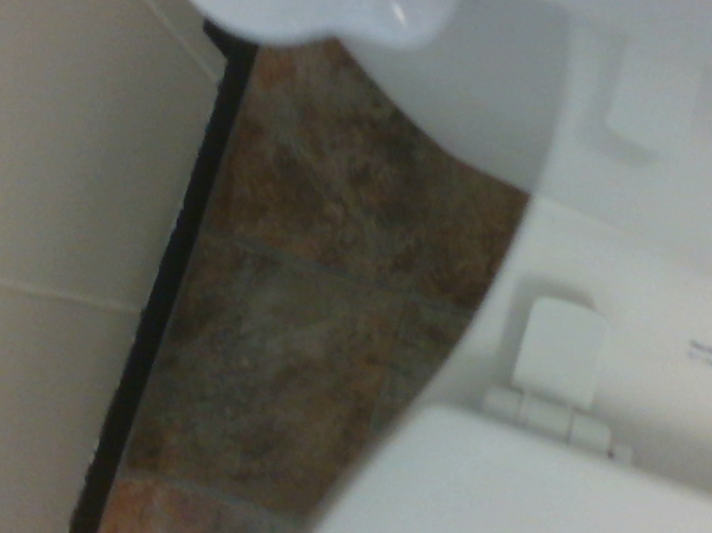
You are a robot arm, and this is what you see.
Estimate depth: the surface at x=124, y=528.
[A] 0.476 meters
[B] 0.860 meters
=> [B]
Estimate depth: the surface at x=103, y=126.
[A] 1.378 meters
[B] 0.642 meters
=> [B]
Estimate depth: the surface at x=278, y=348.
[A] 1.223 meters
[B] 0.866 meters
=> [B]
